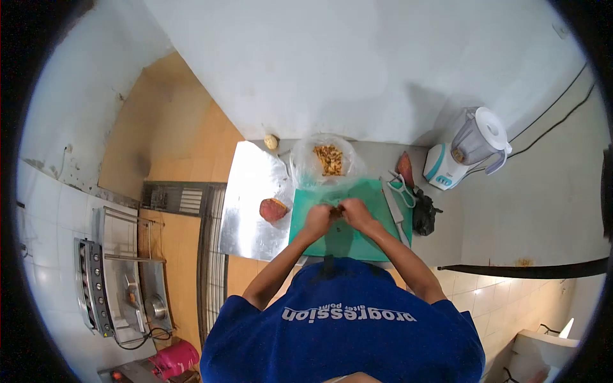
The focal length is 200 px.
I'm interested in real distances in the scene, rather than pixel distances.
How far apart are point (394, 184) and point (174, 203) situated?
222.4 cm

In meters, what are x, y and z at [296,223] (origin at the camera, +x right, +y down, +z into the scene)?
(-0.073, 0.106, 0.691)

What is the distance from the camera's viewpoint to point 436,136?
67.7cm

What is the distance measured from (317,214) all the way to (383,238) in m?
0.20

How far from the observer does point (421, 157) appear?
761 millimetres

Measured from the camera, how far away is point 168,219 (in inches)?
66.39

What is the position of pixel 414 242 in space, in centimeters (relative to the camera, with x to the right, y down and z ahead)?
(45.2, 22.6, 80.9)

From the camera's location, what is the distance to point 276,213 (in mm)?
671

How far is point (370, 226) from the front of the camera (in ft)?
1.77

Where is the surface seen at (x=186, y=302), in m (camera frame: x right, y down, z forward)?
(-1.268, 1.055, 1.359)

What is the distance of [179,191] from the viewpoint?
5.990ft

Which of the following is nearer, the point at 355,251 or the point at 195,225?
the point at 355,251

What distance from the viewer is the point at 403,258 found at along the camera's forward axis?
0.45m

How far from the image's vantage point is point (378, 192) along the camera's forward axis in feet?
2.34

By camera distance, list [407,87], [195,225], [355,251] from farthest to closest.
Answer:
[195,225] > [355,251] > [407,87]

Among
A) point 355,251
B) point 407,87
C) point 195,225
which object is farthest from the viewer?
point 195,225

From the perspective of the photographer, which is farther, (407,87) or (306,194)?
(306,194)

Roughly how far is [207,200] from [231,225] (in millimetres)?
1136

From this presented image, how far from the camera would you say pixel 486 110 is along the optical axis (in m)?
0.37

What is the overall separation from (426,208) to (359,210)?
279 mm

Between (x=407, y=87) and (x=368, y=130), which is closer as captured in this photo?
(x=407, y=87)

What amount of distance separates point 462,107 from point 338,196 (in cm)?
55.6

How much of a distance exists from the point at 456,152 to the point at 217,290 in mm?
1887
